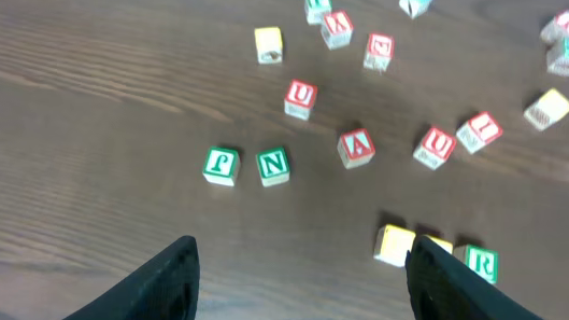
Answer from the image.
Query: Suppose someone at the camera is told the green-lettered cube seen at <223, 164> is rightward of the green cube seen at <481, 258>. Were they told the truth?
Result: No
Query: Which side of the green cube seen at <481, 258>, left or right, should a spoon go if it must sit between the green cube seen at <481, 258> and the green-lettered cube seen at <223, 164> in the picture?
Result: Left
